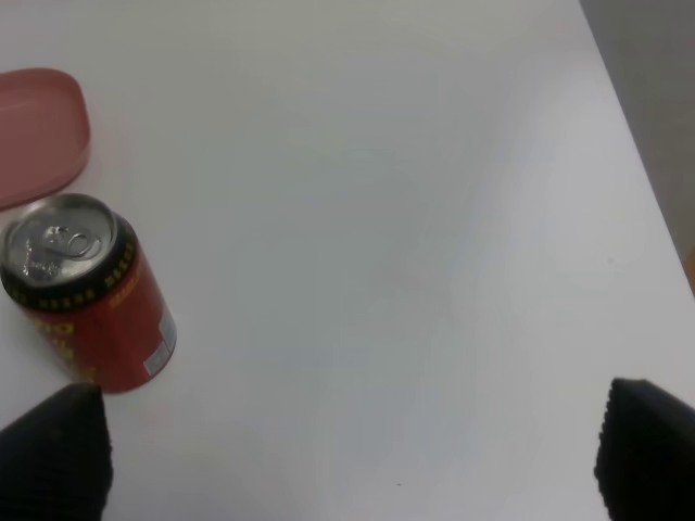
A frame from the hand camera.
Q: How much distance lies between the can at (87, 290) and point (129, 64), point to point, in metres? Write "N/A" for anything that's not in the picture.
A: Roughly 0.331 metres
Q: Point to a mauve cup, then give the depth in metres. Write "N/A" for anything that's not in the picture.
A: N/A
